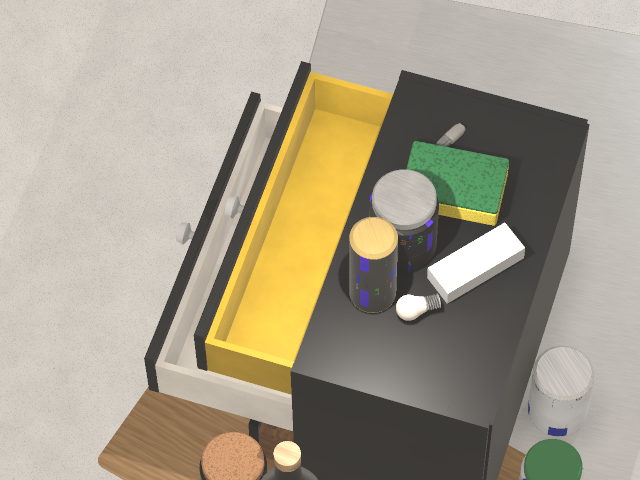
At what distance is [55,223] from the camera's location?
412.1 centimetres

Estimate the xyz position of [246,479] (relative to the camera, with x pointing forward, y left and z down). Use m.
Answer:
(2.968, 0.086, 0.279)

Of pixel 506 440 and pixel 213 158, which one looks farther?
pixel 213 158

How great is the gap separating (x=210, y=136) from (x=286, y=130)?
117.8cm

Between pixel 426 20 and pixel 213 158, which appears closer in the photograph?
pixel 426 20

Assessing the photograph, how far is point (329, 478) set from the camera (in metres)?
3.072

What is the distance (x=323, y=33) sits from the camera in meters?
3.442

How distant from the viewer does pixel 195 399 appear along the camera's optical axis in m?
3.043

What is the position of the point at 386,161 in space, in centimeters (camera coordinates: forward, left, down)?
(298.0, -7.8, -9.2)

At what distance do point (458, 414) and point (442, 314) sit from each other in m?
0.126

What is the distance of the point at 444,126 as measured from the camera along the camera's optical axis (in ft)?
9.851

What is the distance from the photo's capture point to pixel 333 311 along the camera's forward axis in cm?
288.4

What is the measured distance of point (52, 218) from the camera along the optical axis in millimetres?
4126

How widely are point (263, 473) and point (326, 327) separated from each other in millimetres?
222

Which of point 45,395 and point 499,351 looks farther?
point 45,395

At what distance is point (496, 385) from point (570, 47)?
737 mm

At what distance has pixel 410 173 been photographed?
2.843 meters
